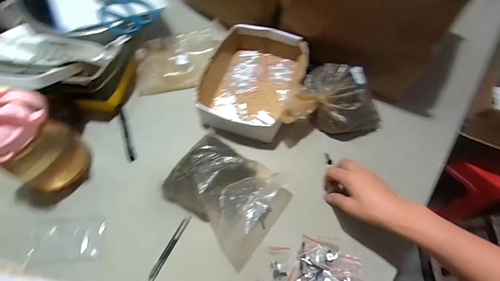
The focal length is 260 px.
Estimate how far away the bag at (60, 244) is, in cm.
45.3
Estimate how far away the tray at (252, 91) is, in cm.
56.7
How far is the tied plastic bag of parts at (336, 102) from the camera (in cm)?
52.4
